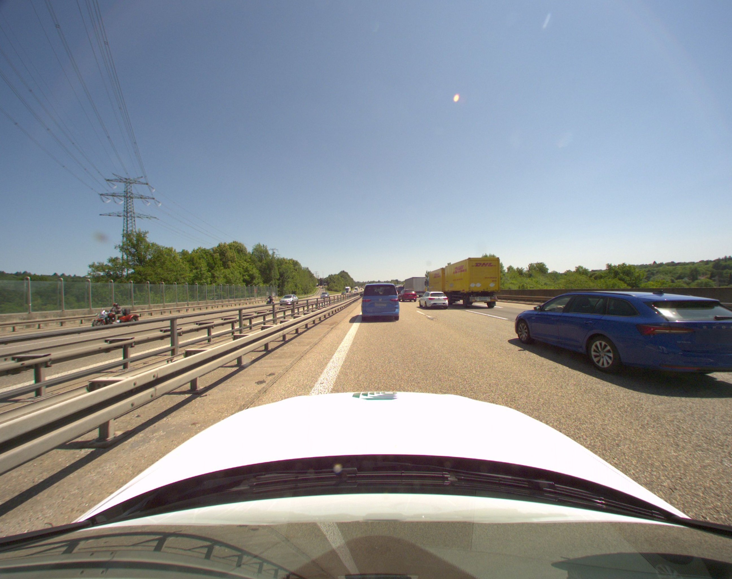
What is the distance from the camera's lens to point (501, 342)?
301 inches

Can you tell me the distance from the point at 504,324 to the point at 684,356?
301 inches

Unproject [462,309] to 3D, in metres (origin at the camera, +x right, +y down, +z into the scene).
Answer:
(6.88, 1.60, 20.71)

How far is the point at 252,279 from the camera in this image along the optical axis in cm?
6429

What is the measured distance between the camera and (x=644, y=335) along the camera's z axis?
4.24 m

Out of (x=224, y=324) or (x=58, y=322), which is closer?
(x=224, y=324)

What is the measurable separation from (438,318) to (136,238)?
63.5m

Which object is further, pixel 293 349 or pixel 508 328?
pixel 508 328

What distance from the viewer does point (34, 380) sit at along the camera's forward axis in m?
5.44

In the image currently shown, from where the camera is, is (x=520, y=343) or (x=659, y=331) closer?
(x=659, y=331)

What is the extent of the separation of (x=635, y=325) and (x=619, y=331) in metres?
0.27

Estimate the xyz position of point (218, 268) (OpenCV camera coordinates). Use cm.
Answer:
(-3638, -462, 6513)

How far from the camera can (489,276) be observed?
71.3 feet

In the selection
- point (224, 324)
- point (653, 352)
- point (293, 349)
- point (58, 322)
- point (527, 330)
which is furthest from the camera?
point (58, 322)

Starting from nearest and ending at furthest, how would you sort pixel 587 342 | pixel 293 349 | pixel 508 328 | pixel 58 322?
pixel 587 342, pixel 293 349, pixel 508 328, pixel 58 322

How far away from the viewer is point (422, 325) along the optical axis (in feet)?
37.8

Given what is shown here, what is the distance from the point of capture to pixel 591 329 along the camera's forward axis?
17.2 ft

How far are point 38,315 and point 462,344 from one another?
95.0ft

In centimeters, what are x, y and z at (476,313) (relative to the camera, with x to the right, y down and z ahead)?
(657, 157, 1699)

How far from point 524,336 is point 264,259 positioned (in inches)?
2650

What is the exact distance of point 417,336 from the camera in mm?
8770

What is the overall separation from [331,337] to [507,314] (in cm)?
1144

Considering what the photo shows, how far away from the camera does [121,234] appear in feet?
180
